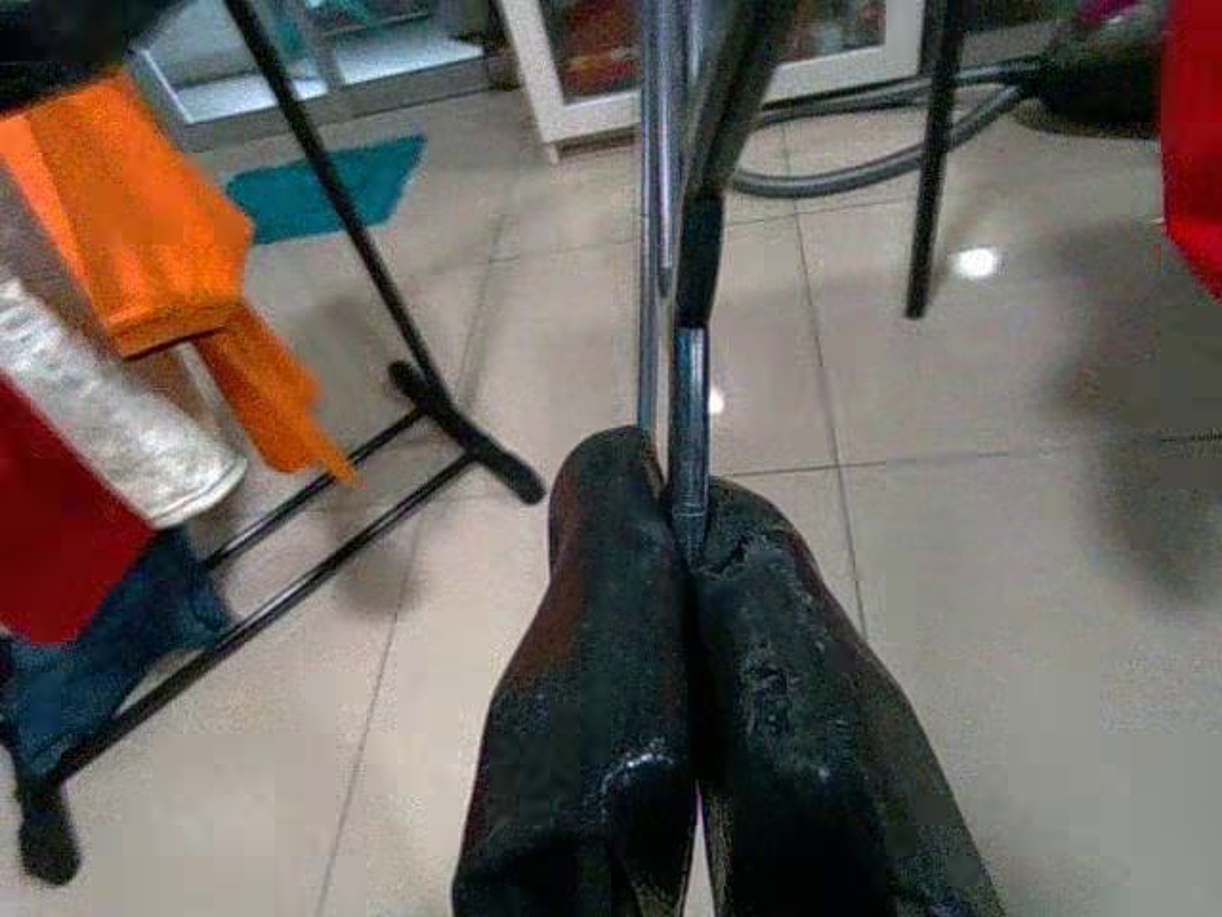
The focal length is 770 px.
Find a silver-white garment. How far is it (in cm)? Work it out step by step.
Position in the image: (146, 449)
Edges: (65, 441), (125, 367)
Size in the image = sqrt((125 - 65)^2 + (441 - 367)^2) = 95 px
True size ≈ 7.5 cm
Distance from the camera = focal length * true size / size in the image = 770 * 7.5 / 95 = 60.8 cm
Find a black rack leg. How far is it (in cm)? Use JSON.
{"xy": [948, 58], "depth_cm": 79.0}
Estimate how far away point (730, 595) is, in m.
0.07
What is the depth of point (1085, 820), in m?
0.65
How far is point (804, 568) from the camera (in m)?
0.07
